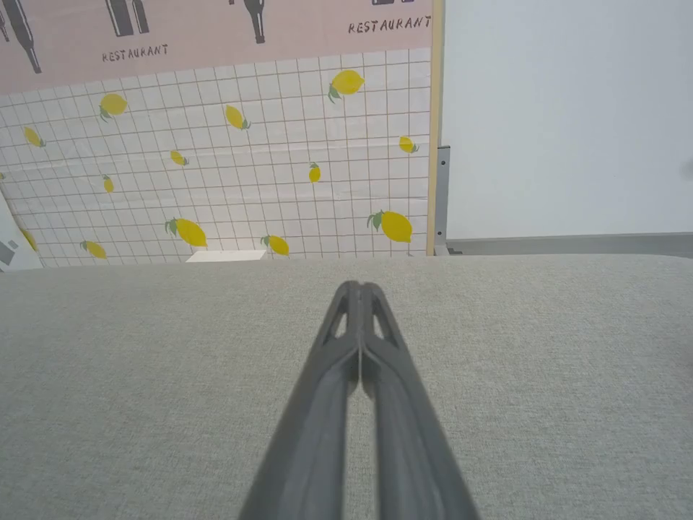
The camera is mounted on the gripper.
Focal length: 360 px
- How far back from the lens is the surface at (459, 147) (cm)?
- Approximately 101.4 cm.
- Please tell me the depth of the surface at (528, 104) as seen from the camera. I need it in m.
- Approximately 0.940 m.
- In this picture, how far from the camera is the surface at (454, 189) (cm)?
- Approximately 107.2 cm.
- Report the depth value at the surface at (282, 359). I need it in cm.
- Approximately 29.0 cm.
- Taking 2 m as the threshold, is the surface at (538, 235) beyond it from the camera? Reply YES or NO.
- NO.
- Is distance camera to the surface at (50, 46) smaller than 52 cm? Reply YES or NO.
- NO.
